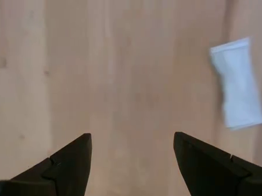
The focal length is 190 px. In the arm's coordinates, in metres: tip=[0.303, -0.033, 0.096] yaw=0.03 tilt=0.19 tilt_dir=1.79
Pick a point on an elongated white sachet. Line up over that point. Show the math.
Elongated white sachet: at (237, 84)
Spot straight below the gripper: (127, 108)
Offset right in the image ≈ 0.114 m
Offset up in the image ≈ 0.027 m
Image right, in the arm's axes = (cos(yaw), sin(yaw)) = (cos(0.03), sin(0.03)) = (1.000, 0.030)
Image up, in the arm's axes = (-sin(yaw), cos(yaw)) = (-0.030, 1.000)
Move = offset right × image right + offset up × image up = 0.114 × (1.000, 0.030) + 0.027 × (-0.030, 1.000) = (0.113, 0.030) m
Target = tip + move = (0.303, -0.033) + (0.113, 0.030) = (0.416, -0.003) m
Distance to move = √(0.113² + 0.030²) = 0.117 m
Already lined up (within 0.02 m)? 0.117 ≥ 0.02, so no
